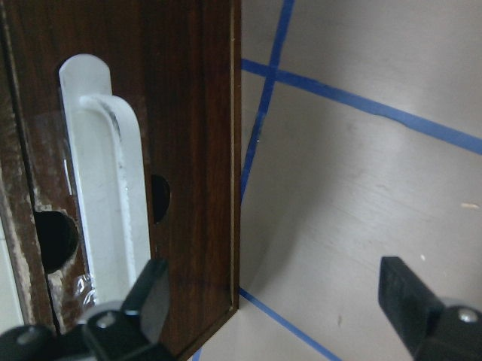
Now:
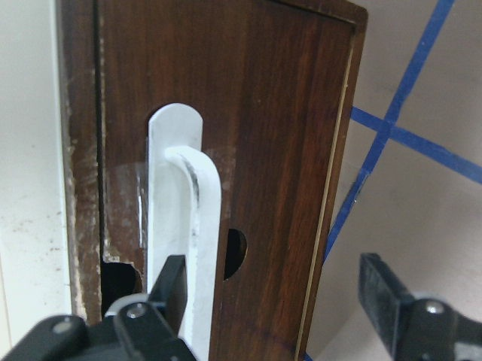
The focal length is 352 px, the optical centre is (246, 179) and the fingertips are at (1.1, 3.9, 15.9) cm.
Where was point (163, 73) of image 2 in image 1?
[65, 26]
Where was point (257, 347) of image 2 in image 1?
[194, 286]
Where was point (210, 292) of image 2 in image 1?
[144, 223]
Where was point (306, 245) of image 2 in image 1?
[223, 187]
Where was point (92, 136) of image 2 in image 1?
[5, 88]
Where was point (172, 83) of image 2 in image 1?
[74, 36]
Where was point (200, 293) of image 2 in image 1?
[136, 222]
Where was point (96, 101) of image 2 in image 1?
[4, 54]
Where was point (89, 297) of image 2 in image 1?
[28, 247]
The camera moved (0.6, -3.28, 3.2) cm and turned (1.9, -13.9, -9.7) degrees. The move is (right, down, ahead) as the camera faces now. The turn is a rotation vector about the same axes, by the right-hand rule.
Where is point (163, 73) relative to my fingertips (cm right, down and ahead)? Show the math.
In image 1: (65, 26)
Lens distortion: small
Without the rotation = (65, 26) rotated by (-1.9, 13.9, 9.7) degrees = (188, 32)
Disparity in y = 32 - 73 = -41 px
Pixels from centre = 32 - 179 = -147 px
Depth = (focal length * move down - pixels from centre * move ahead) / disparity = (352 * (-3.28) - (-147) * 3.2) / (-41) = (-1154.56 - (-470.4)) / (-41) = -684.16 / (-41) = 16.7 cm
Right of the camera = (x - centre x) * depth / focal length = (163 - 246) * 16.7 / 352 = -3.9 cm
Down from the camera = (y - centre y) * depth / focal length = (73 - 179) * 16.7 / 352 = -5.0 cm
From the fingertips = (right, down, depth) - fingertips = (-3.9, -5.0, 16.7) - (1.1, 3.9, 15.9) = (-5.0, -8.9, 0.8) cm
Between the fingers? no
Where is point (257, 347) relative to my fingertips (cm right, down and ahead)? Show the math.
In image 1: (194, 286)
Lens distortion: small
Without the rotation = (194, 286) rotated by (-1.9, 13.9, 9.7) degrees = (261, 294)
Disparity in y = 294 - 347 = -53 px
Pixels from centre = 294 - 179 = 115 px
Depth = (focal length * move down - pixels from centre * move ahead) / disparity = (352 * (-3.28) - 115 * 3.2) / (-53) = (-1154.56 - 368) / (-53) = -1522.56 / (-53) = 28.7 cm
Right of the camera = (x - centre x) * depth / focal length = (257 - 246) * 28.7 / 352 = 0.9 cm
Down from the camera = (y - centre y) * depth / focal length = (347 - 179) * 28.7 / 352 = 13.7 cm
From the fingertips = (right, down, depth) - fingertips = (0.9, 13.7, 28.7) - (1.1, 3.9, 15.9) = (-0.2, 9.8, 12.8) cm
Between the fingers? no
